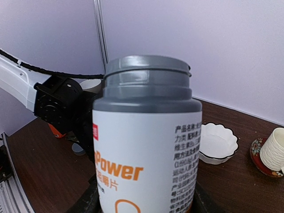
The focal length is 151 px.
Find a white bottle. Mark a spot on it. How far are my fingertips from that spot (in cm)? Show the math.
Where the fingertips would meet: at (146, 186), depth ≈ 9.2 cm
White bottle: at (146, 147), depth ≈ 5.2 cm
Ahead = object depth - fingertip depth = 5.2 - 9.2 = -4.0 cm
Right of the fingertips ≈ -0.1 cm
Down from the fingertips ≈ -4.0 cm
Total distance = √(ahead² + right² + down²) = √((-4.0)² + (-0.1)² + (-4.0)²) = 5.7 cm
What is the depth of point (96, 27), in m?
0.80
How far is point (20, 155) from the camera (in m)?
0.40
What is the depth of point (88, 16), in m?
0.74
